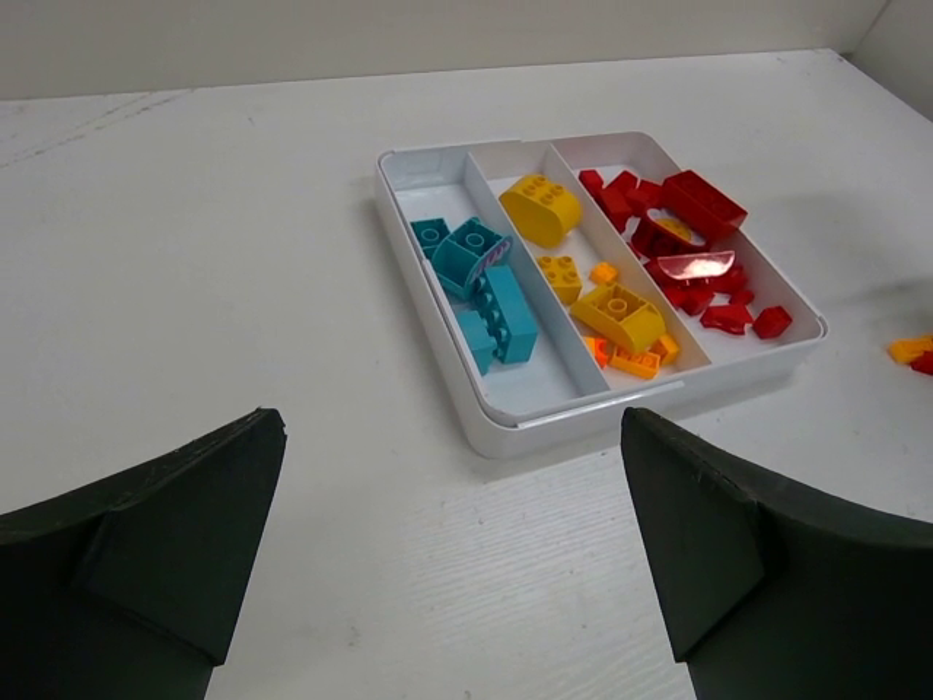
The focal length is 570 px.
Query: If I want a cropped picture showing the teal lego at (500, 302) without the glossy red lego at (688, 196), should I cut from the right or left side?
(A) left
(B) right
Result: (B) right
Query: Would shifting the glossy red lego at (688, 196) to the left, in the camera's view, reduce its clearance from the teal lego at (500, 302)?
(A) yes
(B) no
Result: (A) yes
